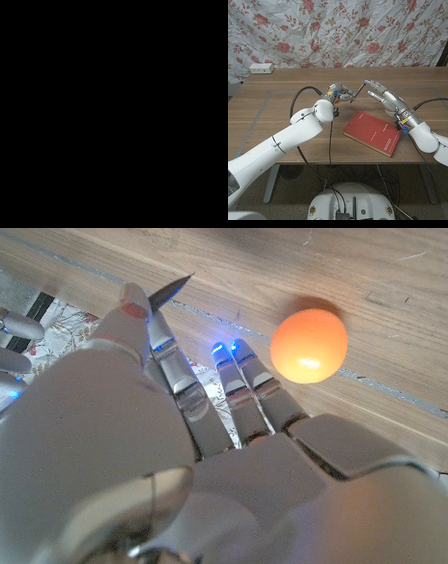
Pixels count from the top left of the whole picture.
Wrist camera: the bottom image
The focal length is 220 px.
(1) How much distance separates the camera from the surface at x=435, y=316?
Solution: 189 mm
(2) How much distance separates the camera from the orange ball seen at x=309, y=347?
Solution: 212 mm
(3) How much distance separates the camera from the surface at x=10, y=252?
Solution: 489 mm
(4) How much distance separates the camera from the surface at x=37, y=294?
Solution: 726 mm
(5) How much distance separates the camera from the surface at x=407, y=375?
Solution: 273 mm
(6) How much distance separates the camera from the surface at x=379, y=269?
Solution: 175 mm
